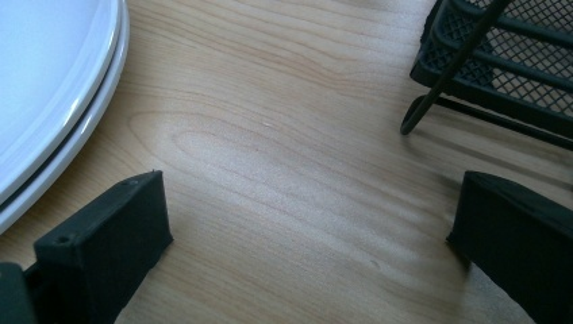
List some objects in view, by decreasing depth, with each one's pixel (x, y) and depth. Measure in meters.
white plate: [54, 56]; 0.124 m
white plate: [54, 166]; 0.087 m
black wire rack: [508, 64]; 0.073 m

